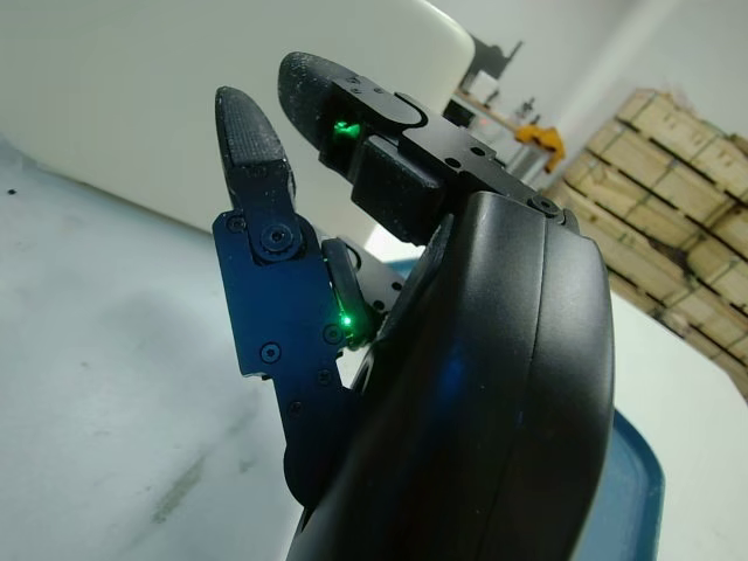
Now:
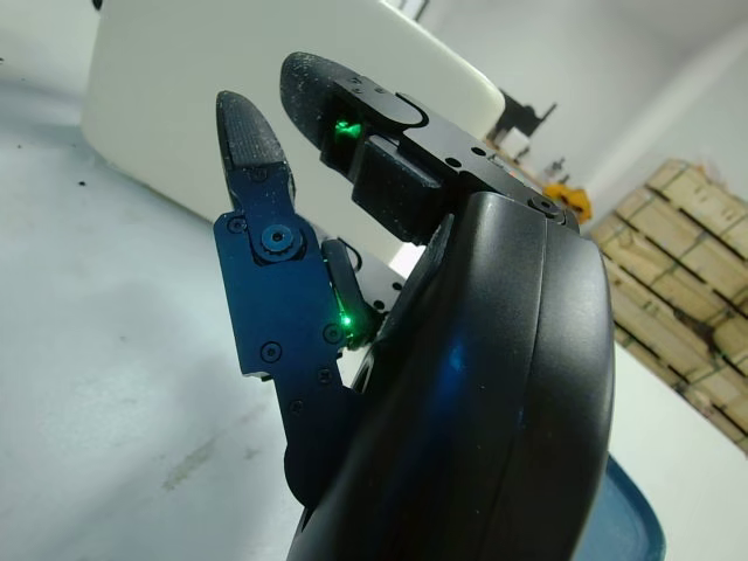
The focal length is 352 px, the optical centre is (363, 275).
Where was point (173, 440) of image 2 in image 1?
[157, 467]
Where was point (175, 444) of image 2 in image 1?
[160, 472]
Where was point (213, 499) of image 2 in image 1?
[210, 523]
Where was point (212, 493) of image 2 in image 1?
[208, 517]
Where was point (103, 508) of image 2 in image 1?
[91, 556]
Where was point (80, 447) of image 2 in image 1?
[54, 493]
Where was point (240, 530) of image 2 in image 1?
[243, 549]
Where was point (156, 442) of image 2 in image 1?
[138, 473]
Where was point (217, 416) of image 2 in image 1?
[203, 432]
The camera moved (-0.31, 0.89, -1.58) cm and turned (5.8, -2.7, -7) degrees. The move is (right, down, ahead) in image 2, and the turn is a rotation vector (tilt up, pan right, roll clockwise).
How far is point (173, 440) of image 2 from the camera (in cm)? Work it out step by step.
In image 1: (157, 467)
Lens distortion: small
With the camera's turn undone = (157, 467) rotated by (-5.8, 2.7, 7) degrees = (143, 482)
Disparity in y = 482 - 440 = 42 px
Pixels from centre = 482 - 275 = 207 px
Depth = (focal length * move down - pixels from centre * move ahead) / disparity = (352 * 0.89 - 207 * (-1.58)) / 42 = (313.28 - (-327.06)) / 42 = 640.34 / 42 = 15.2 cm
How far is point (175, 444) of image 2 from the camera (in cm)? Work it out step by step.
In image 1: (160, 472)
Lens distortion: small
With the camera's turn undone = (160, 472) rotated by (-5.8, 2.7, 7) degrees = (145, 488)
Disparity in y = 488 - 444 = 44 px
Pixels from centre = 488 - 275 = 213 px
Depth = (focal length * move down - pixels from centre * move ahead) / disparity = (352 * 0.89 - 213 * (-1.58)) / 44 = (313.28 - (-336.54)) / 44 = 649.82 / 44 = 14.8 cm
